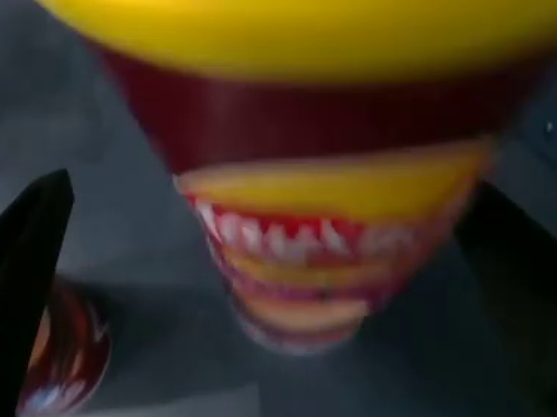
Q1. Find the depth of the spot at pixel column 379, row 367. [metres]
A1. Approximately 0.212m.

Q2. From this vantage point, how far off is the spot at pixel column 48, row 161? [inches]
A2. 9.9in or so.

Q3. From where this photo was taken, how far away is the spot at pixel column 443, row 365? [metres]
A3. Depth: 0.212m.

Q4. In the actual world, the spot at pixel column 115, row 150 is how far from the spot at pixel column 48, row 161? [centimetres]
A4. About 3.7cm.

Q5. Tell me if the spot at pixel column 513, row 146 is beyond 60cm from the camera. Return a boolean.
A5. false

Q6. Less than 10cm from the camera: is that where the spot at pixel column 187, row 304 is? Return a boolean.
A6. false

